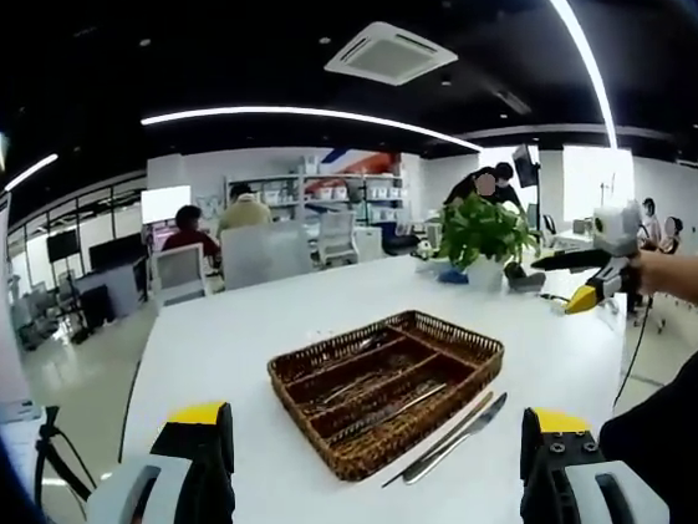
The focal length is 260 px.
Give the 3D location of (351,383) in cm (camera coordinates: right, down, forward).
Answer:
(0.0, 20.5, 41.3)

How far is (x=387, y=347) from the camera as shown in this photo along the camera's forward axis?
45.7cm

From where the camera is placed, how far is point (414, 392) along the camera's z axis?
0.375 meters

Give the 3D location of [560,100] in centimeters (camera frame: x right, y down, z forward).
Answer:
(295.5, -251.8, 237.0)

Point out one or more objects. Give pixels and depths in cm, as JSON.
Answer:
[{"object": "table", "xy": [217, 345], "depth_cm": 58.5}]

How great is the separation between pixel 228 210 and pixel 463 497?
2.447 m

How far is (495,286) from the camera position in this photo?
32.37 inches

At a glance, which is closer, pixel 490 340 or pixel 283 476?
pixel 283 476

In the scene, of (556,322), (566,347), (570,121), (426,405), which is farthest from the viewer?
(570,121)

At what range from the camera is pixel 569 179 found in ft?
11.483

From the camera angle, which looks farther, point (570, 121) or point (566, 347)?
point (570, 121)

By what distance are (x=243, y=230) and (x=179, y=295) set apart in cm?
105.4

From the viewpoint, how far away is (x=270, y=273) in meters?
1.245

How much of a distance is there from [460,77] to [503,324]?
345.8 cm

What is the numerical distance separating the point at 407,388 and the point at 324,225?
8.519 ft

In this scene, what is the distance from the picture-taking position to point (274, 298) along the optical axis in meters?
0.920

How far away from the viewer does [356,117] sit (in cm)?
374.6

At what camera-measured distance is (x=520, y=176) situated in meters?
1.935
